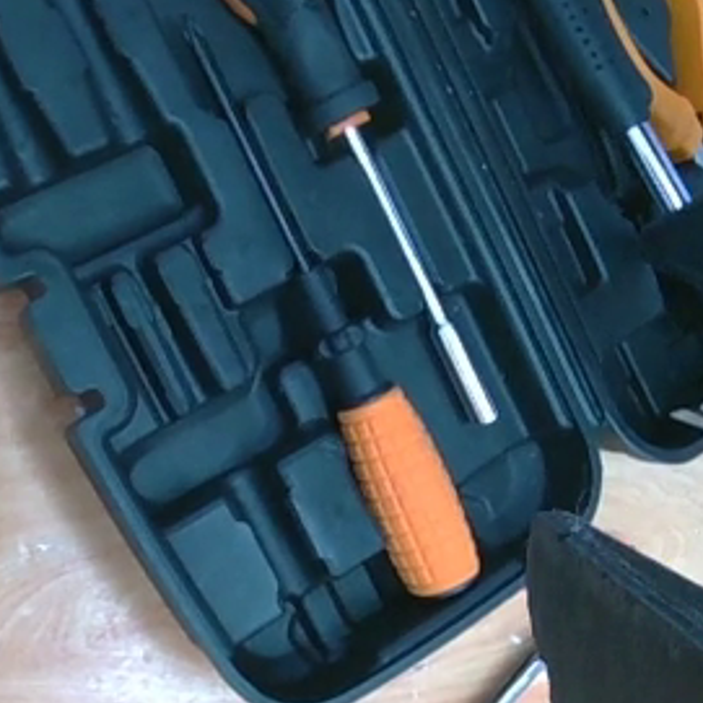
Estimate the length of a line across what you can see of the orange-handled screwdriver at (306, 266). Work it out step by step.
Actual span ≈ 18.0 cm
Edge pixels: (199, 30), (455, 592)
Span in the image = √((455 - 199)² + (592 - 30)²) = 618 px
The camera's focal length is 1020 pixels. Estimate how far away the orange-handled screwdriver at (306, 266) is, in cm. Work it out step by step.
Depth = focal length × actual span / span in the image = 1020 × 18.0 / 618 = 29.7 cm
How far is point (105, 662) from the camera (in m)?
0.293
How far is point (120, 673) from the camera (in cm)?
29.4
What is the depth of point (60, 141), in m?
0.273
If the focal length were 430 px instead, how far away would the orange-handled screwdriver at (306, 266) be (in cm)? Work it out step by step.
Depth = focal length × actual span / span in the image = 430 × 18.0 / 618 = 12.5 cm
